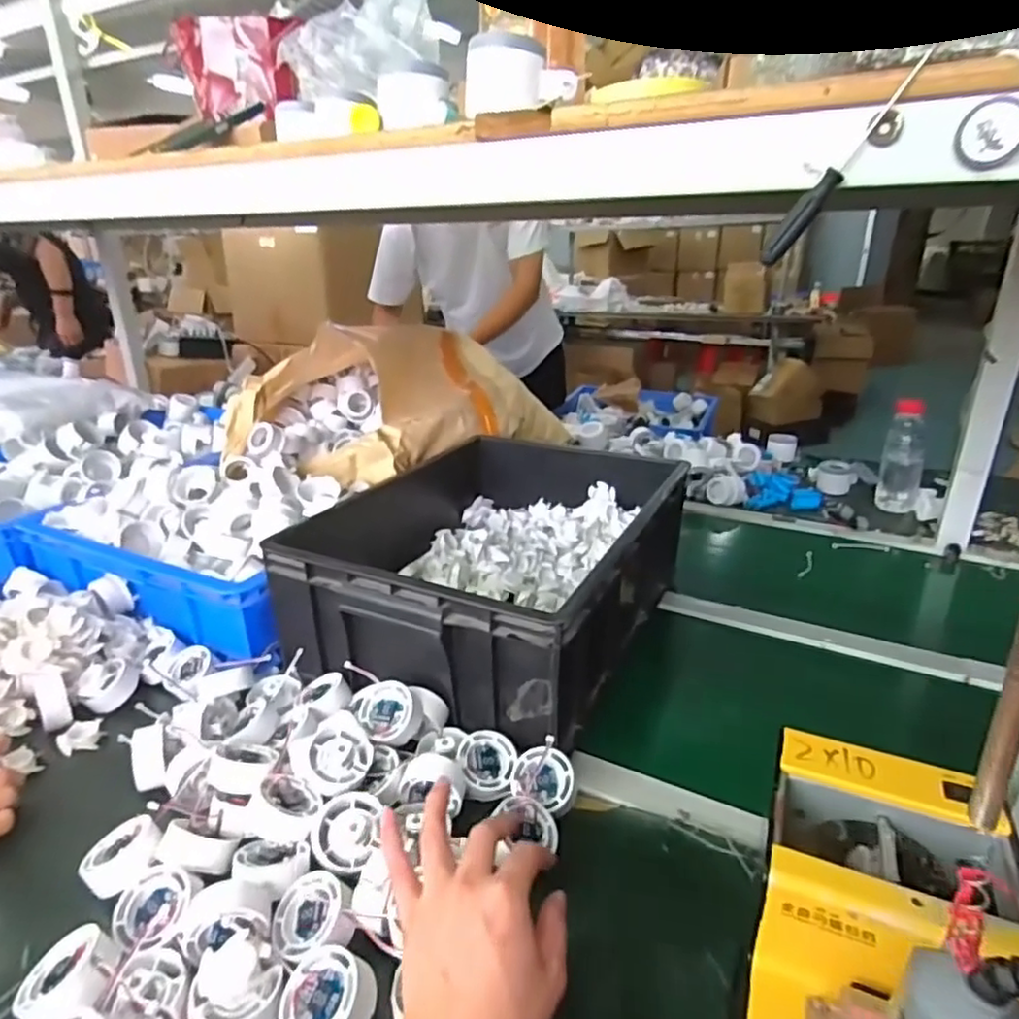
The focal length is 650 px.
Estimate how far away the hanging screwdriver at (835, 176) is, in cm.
36.9
